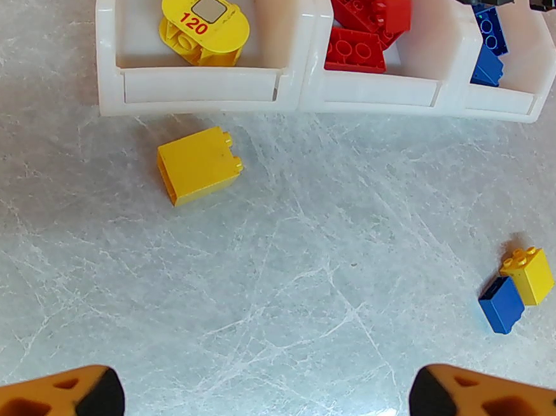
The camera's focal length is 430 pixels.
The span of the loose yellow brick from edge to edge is 1.7 inches.
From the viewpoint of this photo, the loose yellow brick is 9.5 inches away.
